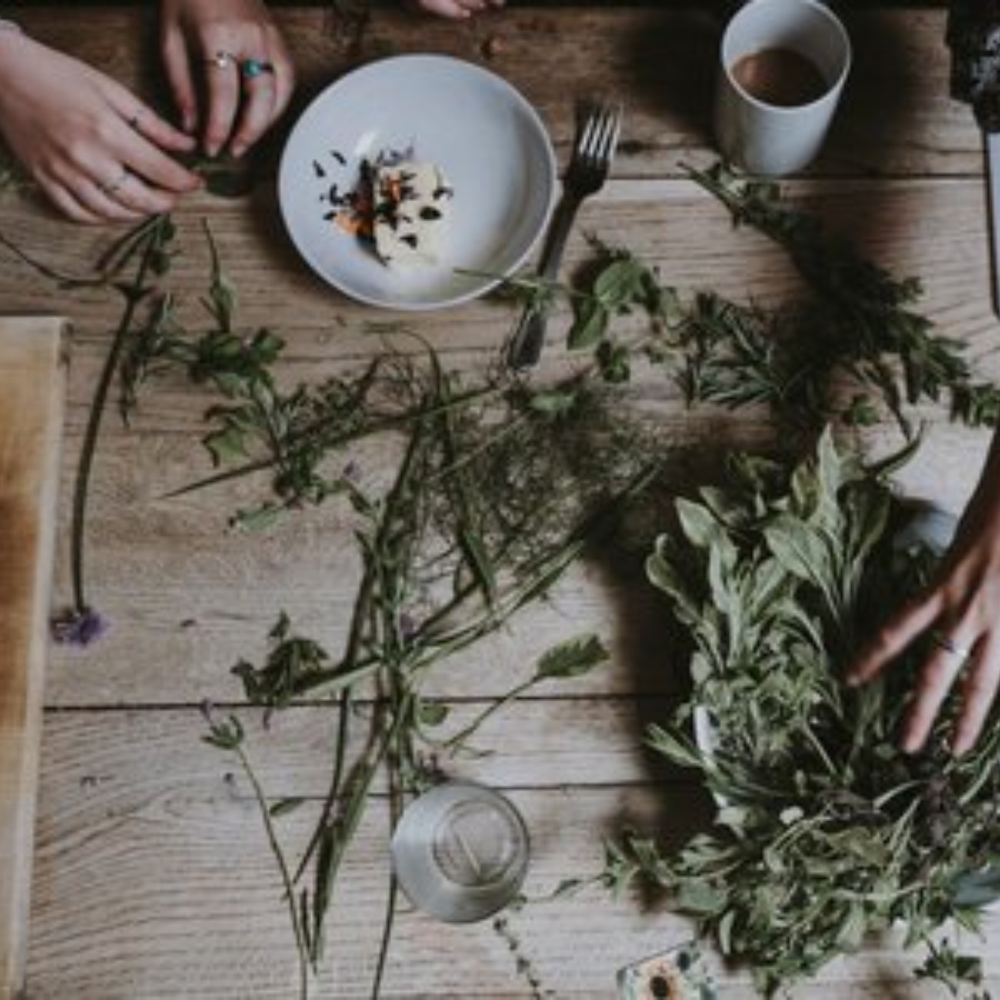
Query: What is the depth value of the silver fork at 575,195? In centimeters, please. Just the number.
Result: 114.5
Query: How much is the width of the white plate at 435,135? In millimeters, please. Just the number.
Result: 187
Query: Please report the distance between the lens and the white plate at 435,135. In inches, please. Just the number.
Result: 45.3
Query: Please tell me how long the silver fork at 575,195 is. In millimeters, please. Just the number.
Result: 189
